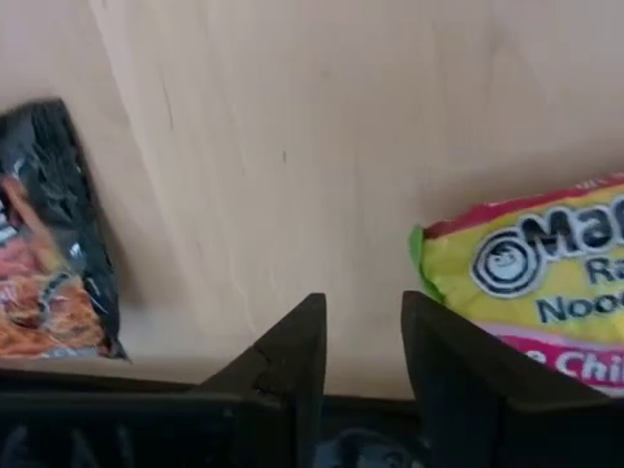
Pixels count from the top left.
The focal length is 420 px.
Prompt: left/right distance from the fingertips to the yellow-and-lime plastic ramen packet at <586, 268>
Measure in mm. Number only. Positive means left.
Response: -69

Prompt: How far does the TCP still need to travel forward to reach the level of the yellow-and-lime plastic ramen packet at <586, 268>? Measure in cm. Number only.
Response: 1.8

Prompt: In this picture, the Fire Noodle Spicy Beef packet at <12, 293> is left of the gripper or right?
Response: left

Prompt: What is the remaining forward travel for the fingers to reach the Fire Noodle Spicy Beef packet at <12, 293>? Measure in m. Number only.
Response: 0.076

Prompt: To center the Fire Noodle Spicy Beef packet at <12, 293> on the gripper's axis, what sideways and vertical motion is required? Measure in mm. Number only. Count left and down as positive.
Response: [155, 38]

